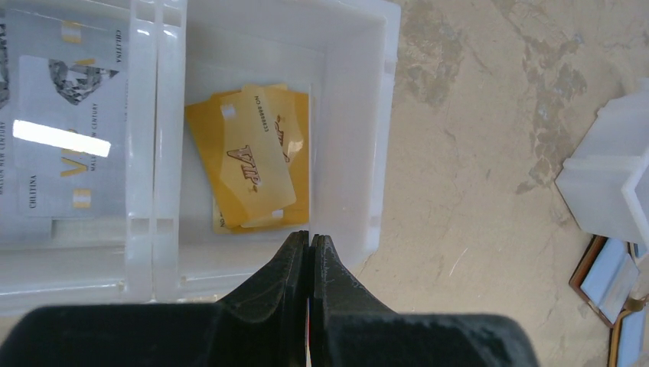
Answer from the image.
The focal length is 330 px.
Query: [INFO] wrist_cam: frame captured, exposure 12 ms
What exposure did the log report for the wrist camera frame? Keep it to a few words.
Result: 12 ms
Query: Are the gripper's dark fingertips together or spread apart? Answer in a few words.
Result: Together, nearly touching
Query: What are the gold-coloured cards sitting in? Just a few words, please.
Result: A white plastic bin
Query: Quick check: how far is the surface at (497,125) from the holder at (348,183)? Report lengths in centimetres.
Result: 21.8 centimetres
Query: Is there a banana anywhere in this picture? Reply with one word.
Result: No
